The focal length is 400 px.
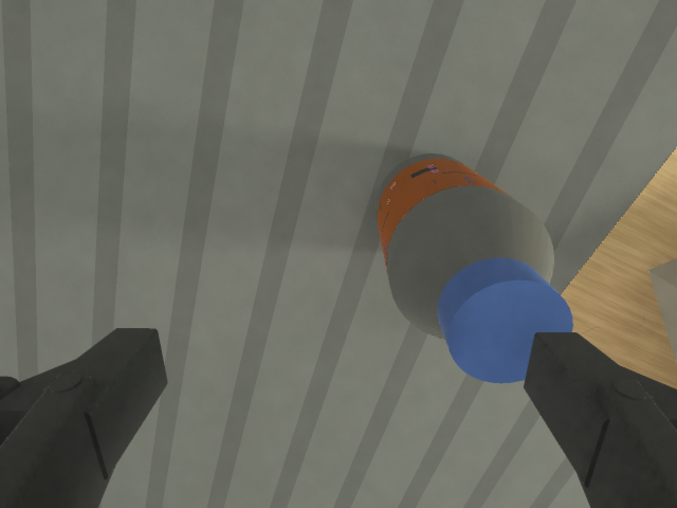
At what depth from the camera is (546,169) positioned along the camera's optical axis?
0.193 metres

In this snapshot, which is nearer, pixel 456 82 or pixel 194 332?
pixel 456 82

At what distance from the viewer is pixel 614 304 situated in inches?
8.67

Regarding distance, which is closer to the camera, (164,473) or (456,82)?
(456,82)

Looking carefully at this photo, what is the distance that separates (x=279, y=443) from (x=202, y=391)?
6.5cm

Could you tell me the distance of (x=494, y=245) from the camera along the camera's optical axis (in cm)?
10.8

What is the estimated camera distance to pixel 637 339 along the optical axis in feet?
0.749

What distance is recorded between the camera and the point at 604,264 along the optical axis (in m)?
0.211

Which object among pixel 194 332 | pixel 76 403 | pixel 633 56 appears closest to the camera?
pixel 76 403

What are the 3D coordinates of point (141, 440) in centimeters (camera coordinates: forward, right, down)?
(27.2, -13.6, 12.8)

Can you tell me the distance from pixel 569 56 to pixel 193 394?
0.903 ft

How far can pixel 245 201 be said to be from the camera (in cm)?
20.4

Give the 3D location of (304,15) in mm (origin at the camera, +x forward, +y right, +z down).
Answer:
(171, -15, -103)

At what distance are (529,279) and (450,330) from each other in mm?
22

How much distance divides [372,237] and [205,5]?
130 millimetres

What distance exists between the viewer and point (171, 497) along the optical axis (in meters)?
0.294

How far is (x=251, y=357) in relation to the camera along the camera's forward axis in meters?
0.242
